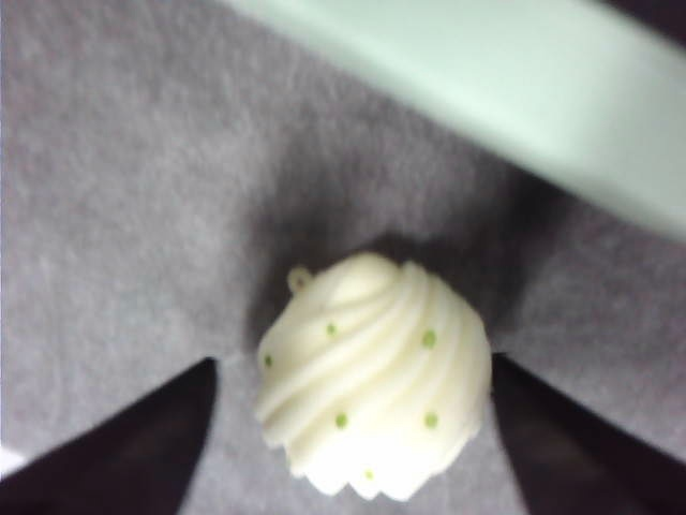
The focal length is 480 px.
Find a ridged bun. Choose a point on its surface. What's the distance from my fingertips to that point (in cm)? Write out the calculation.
Where the fingertips would meet: at (355, 372), depth ≈ 12.3 cm
Ridged bun: at (373, 378), depth ≈ 10.1 cm
Ahead = object depth - fingertip depth = 10.1 - 12.3 = -2.2 cm
Right of the fingertips ≈ 0.4 cm
Down from the fingertips ≈ -0.4 cm
Distance = √(ahead² + right² + down²) = √((-2.2)² + 0.4² + (-0.4)²) = 2.3 cm
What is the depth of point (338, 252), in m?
0.124
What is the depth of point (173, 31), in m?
0.112
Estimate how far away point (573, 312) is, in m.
0.122
